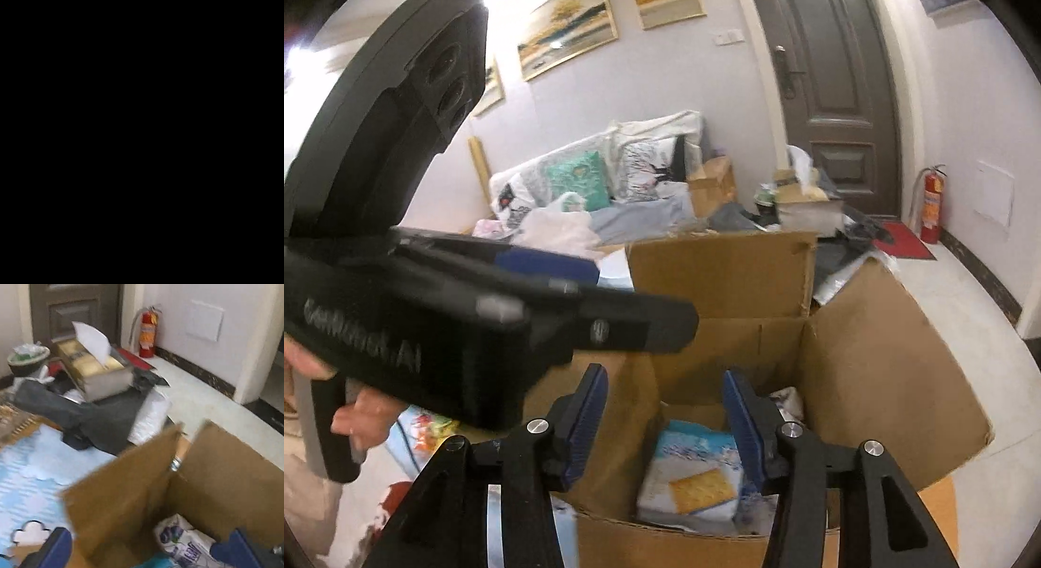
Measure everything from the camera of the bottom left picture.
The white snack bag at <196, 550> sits 0.226 metres from the camera.
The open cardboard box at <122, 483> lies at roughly 0.193 metres from the camera.
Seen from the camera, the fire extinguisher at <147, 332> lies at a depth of 1.911 metres.
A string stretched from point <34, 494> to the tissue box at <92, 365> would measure 0.250 metres.
